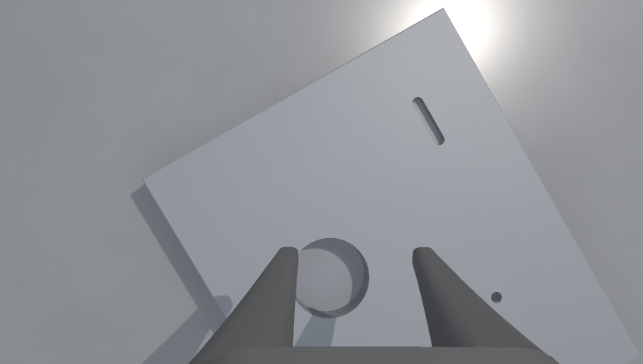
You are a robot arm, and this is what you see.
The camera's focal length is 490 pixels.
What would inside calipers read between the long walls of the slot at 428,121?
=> 5 millimetres
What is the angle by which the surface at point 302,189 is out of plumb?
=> 90°
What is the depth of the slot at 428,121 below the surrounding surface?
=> 3 millimetres
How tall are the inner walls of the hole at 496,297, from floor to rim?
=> 5 millimetres
